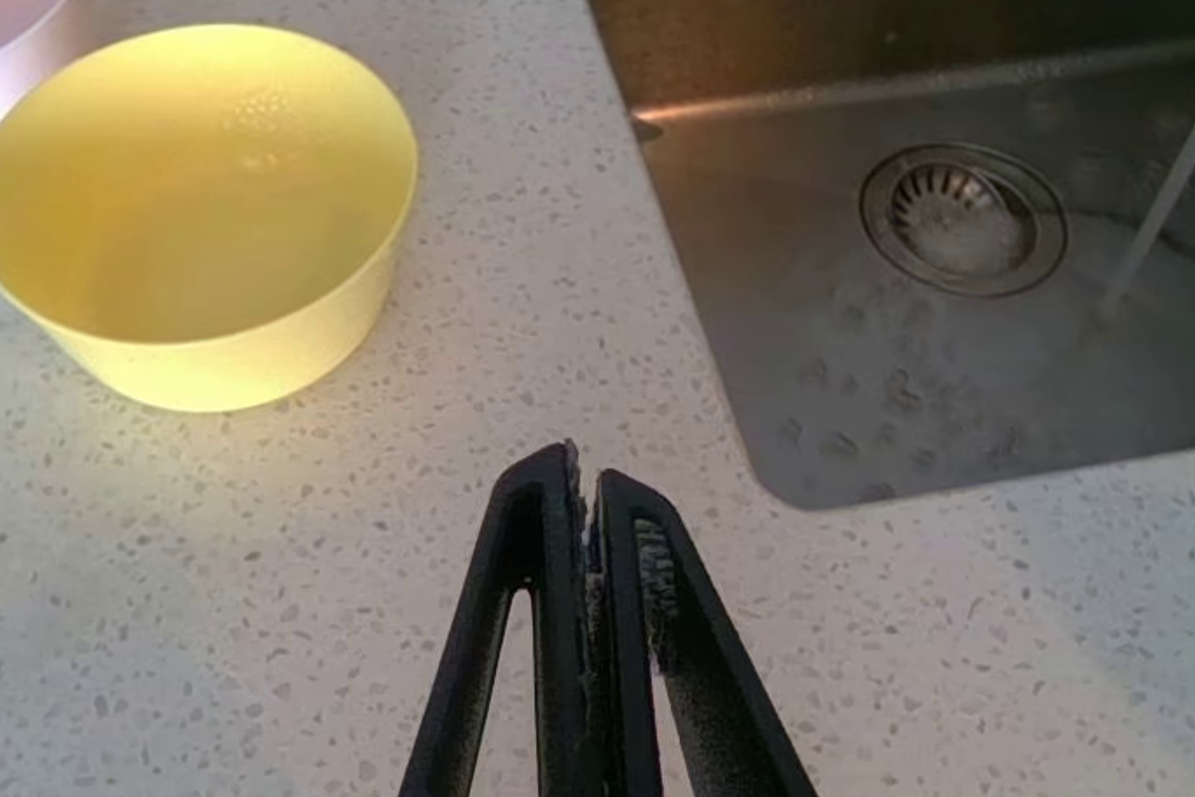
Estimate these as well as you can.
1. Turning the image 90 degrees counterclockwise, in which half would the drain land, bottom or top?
Top.
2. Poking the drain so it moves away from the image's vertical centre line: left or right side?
Left.
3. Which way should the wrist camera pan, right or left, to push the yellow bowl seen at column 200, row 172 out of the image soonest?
Right.
